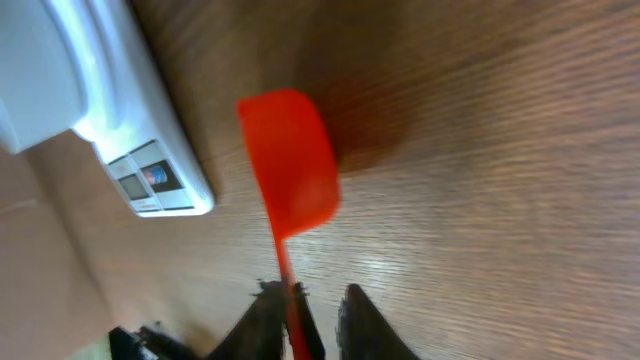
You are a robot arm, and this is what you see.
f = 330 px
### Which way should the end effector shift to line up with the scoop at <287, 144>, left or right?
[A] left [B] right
A

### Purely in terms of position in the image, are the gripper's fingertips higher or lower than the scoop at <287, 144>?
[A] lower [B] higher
A

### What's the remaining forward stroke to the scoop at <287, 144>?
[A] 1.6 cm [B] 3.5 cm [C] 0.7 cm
B

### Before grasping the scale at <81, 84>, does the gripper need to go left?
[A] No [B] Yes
B

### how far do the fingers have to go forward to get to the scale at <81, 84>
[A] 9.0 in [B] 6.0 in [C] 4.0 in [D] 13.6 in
B

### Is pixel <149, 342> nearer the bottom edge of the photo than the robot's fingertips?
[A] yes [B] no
A

